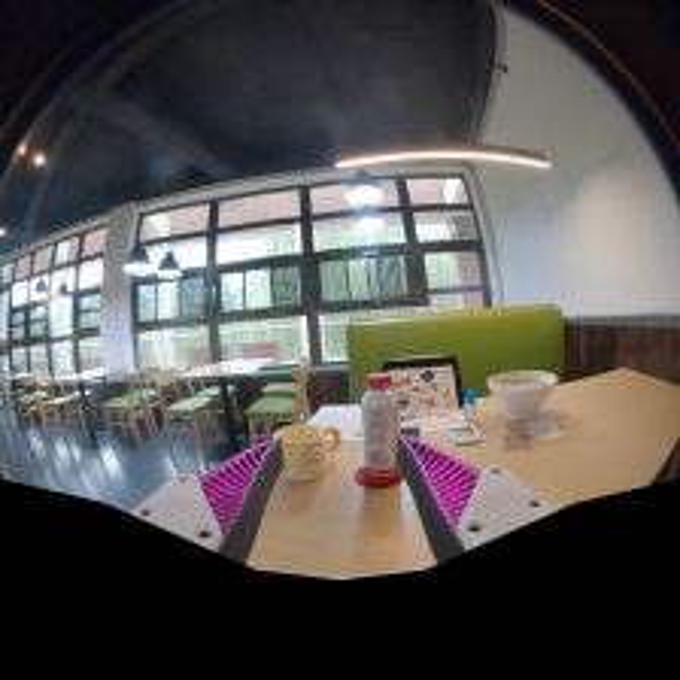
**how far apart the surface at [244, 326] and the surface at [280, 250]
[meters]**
1.01 m.

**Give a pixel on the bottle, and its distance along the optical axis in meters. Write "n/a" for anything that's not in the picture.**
[380, 423], 0.47 m

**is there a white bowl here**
Yes.

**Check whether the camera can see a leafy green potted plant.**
No.

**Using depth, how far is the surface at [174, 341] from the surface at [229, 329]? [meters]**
0.87 m.

